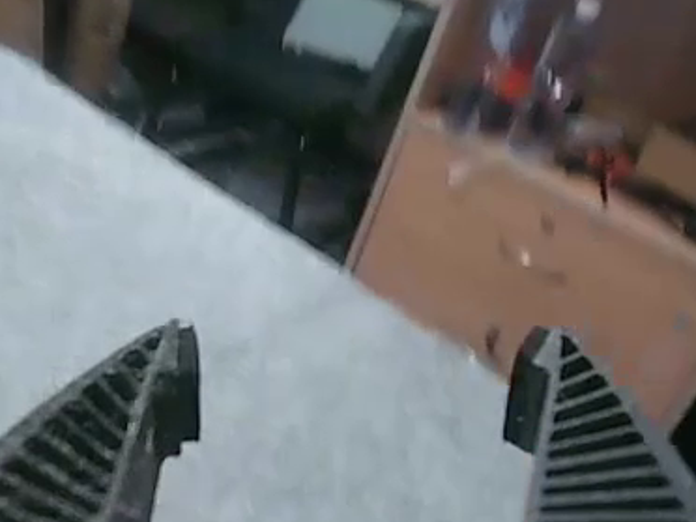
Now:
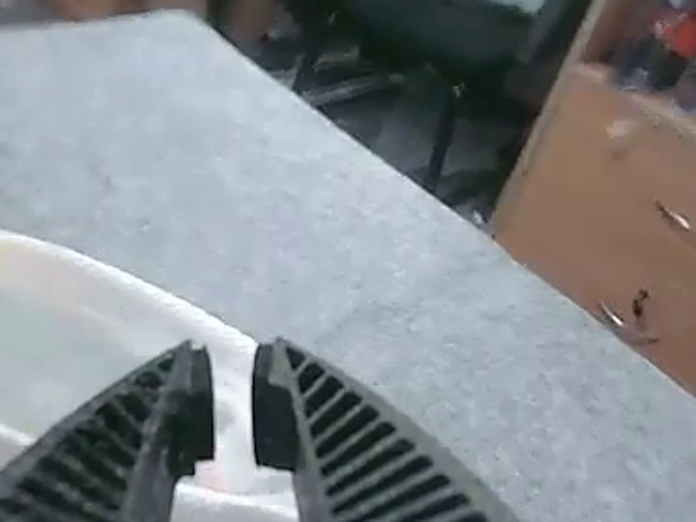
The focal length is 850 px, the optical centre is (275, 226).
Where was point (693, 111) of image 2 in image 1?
[525, 153]
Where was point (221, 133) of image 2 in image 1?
[48, 172]
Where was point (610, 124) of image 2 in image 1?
[450, 168]
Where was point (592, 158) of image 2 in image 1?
[434, 201]
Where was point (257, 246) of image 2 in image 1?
[89, 290]
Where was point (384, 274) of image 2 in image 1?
[233, 313]
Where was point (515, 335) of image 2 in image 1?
[375, 370]
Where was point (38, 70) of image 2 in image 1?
out of view
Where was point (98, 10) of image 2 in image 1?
out of view
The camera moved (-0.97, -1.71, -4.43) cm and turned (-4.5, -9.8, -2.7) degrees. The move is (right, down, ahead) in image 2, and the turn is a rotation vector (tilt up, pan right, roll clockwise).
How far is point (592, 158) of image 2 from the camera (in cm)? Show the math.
Same point in image 1: (434, 201)
Lens distortion: small
Corrected for the turn = (434, 201) rotated by (4.5, 9.8, 2.7) degrees = (595, 142)
Parallax in y = 142 - 158 = -16 px
Pixels from centre = 142 - 226 = -84 px
Depth = (focal length · move down - pixels from centre · move ahead) / parallax = (850 · (-1.71) - (-84) · (-4.43)) / (-16) = (-1453.5 - 372.12) / (-16) = -1825.62 / (-16) = 114.1 cm
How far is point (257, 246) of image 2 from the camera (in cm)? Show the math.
Same point in image 1: (89, 290)
Lens distortion: small
Corrected for the turn = (89, 290) rotated by (4.5, 9.8, 2.7) degrees = (236, 217)
Parallax in y = 217 - 246 = -29 px
Pixels from centre = 217 - 226 = -9 px
Depth = (focal length · move down - pixels from centre · move ahead) / parallax = (850 · (-1.71) - (-9) · (-4.43)) / (-29) = (-1453.5 - 39.87) / (-29) = -1493.37 / (-29) = 51.5 cm
